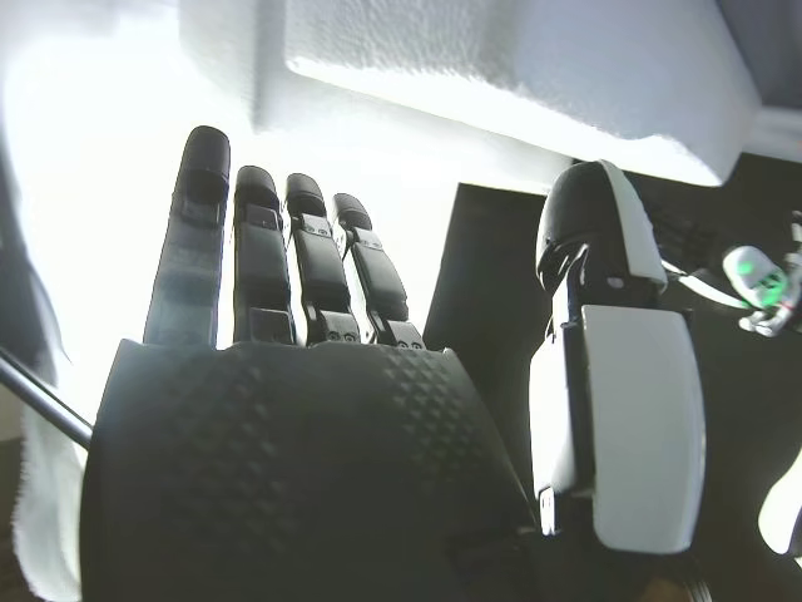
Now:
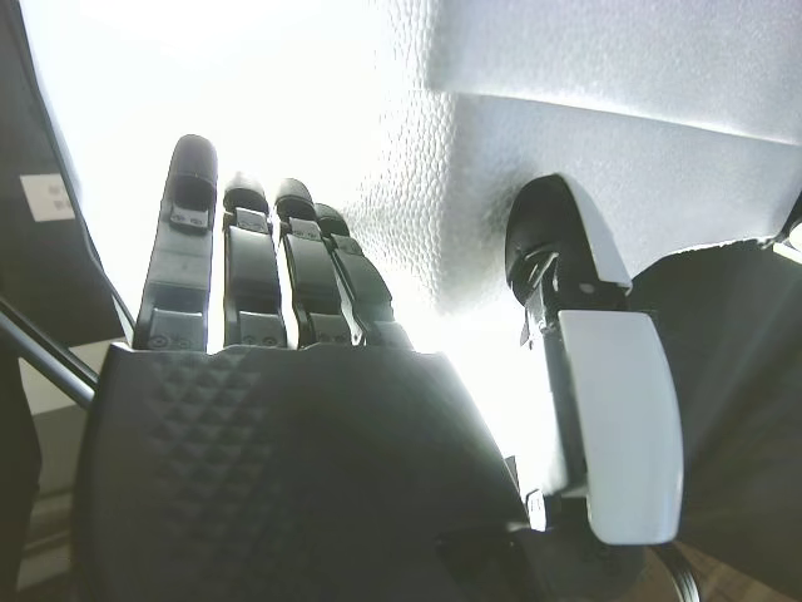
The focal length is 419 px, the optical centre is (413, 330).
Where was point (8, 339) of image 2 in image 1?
out of view
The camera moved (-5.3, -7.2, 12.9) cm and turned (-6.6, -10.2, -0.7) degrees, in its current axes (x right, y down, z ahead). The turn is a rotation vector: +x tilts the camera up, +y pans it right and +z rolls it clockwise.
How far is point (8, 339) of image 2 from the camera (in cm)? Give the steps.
Match in image 1: out of view, so can't triangulate
Estimated depth: about 36.6 cm
